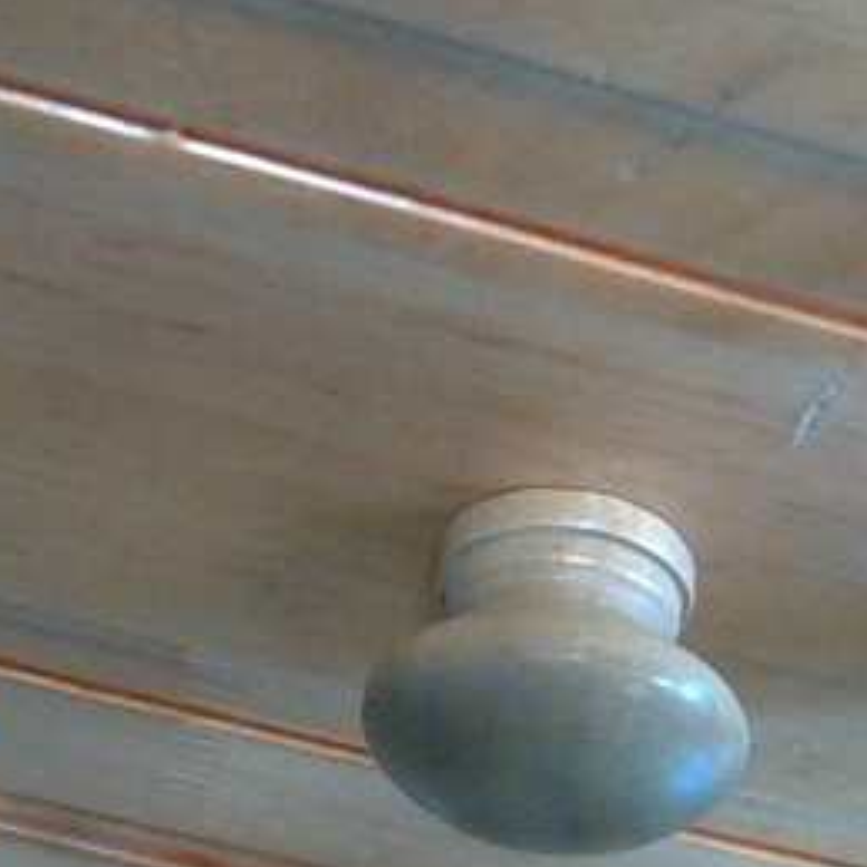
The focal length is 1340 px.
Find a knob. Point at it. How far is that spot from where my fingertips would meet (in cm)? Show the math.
Where the fingertips would meet: pixel (497, 684), depth ≈ 10.0 cm
Knob: pixel (557, 701), depth ≈ 7.9 cm
Forward = object depth - fingertip depth = 7.9 - 10.0 = -2.1 cm
Right of the fingertips ≈ 0.2 cm
Down from the fingertips ≈ -0.4 cm
Straight-line distance = √(forward² + right² + down²) = √((-2.1)² + 0.2² + (-0.4)²) = 2.1 cm
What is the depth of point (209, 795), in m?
0.14
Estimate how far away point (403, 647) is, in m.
0.09
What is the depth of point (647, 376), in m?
0.08
